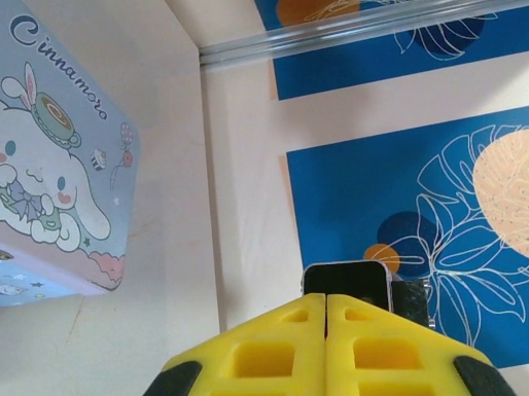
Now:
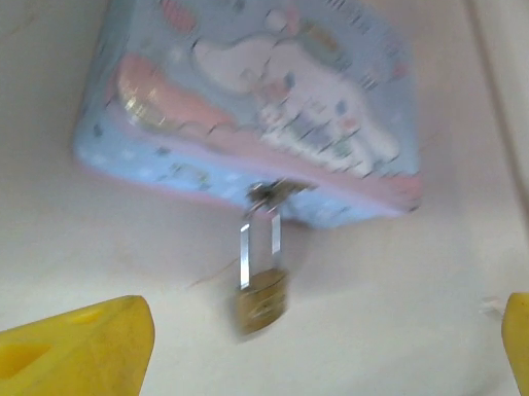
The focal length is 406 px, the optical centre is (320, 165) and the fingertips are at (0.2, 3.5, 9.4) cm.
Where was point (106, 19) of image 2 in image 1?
out of view
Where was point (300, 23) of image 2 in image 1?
[36, 96]
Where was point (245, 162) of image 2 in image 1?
out of view
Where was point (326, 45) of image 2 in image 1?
[60, 123]
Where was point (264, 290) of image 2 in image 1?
out of view
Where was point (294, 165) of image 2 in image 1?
out of view
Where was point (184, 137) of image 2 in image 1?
out of view
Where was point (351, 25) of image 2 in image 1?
[90, 110]
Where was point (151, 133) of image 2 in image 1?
out of view
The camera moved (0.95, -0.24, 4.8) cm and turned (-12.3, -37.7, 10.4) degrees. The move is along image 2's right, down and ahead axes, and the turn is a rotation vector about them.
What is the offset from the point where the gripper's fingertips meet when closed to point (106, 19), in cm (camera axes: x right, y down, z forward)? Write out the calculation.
In image 1: out of view, so can't triangulate
Depth ≈ 20.0 cm
Right of the camera ≈ -10.7 cm
Down from the camera ≈ -7.3 cm
From the fingertips = (right, down, depth) − fingertips = (-10.7, -7.3, 20.0) − (0.2, 3.5, 9.4) = (-10.9, -10.8, 10.6) cm
Between the fingers? no
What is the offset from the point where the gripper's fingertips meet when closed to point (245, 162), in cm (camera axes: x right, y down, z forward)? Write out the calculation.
In image 1: out of view, so can't triangulate
Depth ≈ 16.3 cm
Right of the camera = (x − centre x) × depth / focal length = (245 − 320) × 16.3 / 406 = -3.0 cm
Down from the camera = (y − centre y) × depth / focal length = (162 − 165) × 16.3 / 406 = -0.1 cm
From the fingertips = (right, down, depth) − fingertips = (-3.0, -0.1, 16.3) − (0.2, 3.5, 9.4) = (-3.2, -3.6, 6.9) cm
Between the fingers? no
